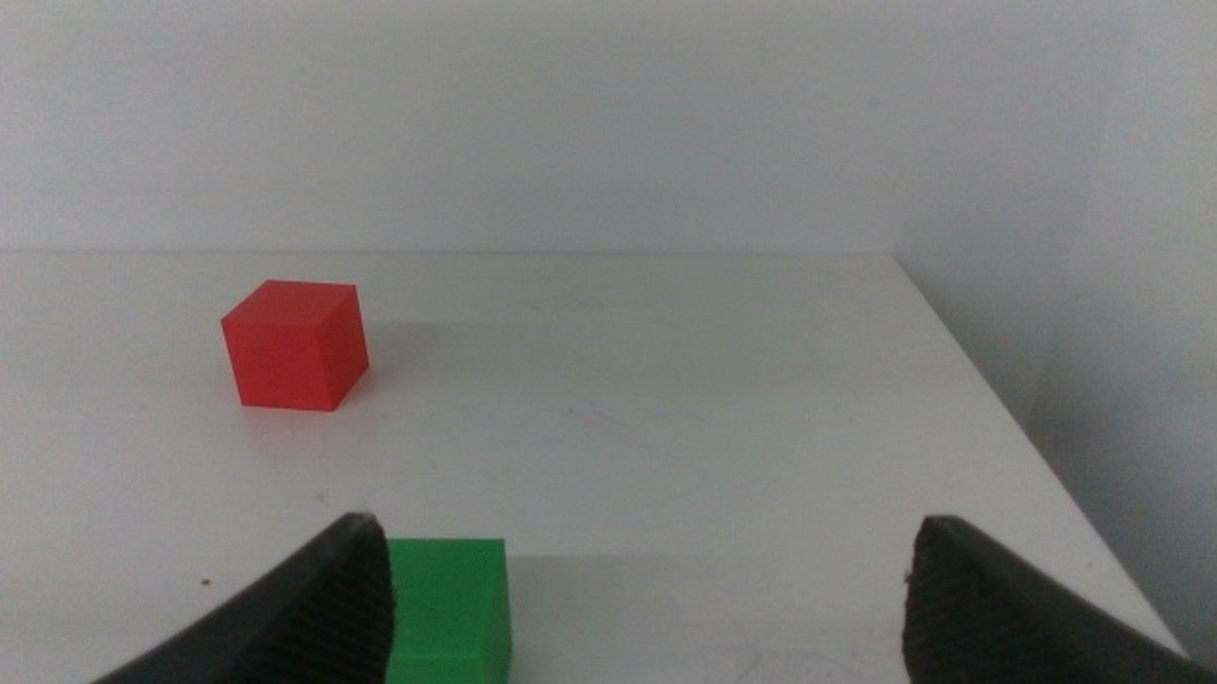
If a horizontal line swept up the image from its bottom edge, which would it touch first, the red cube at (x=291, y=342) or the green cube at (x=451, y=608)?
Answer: the green cube
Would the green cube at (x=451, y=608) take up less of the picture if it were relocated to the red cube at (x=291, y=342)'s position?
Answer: yes
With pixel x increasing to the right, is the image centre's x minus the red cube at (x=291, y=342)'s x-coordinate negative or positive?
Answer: positive
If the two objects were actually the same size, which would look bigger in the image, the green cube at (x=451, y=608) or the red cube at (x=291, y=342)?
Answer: the green cube
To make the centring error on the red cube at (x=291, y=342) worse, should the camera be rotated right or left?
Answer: right
